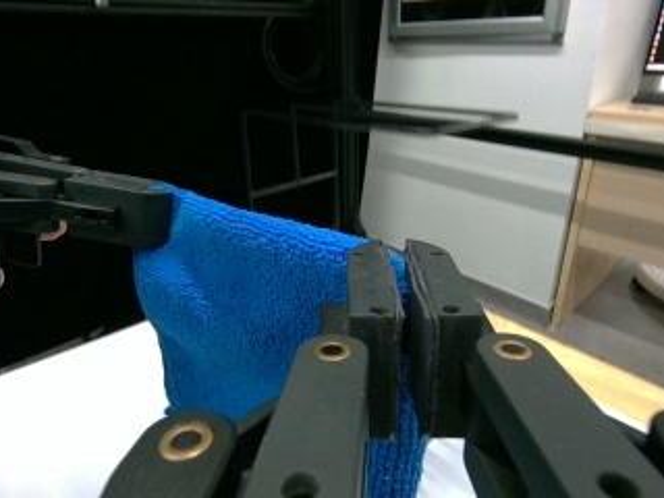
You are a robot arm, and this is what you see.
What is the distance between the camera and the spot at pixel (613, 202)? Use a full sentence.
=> From the lens, the spot at pixel (613, 202) is about 1.30 metres away.
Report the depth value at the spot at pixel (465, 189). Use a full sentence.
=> The spot at pixel (465, 189) appears at a camera distance of 1.62 metres.
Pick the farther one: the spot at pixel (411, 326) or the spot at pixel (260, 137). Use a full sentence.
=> Out of the spot at pixel (411, 326) and the spot at pixel (260, 137), the one further from the camera is the spot at pixel (260, 137).
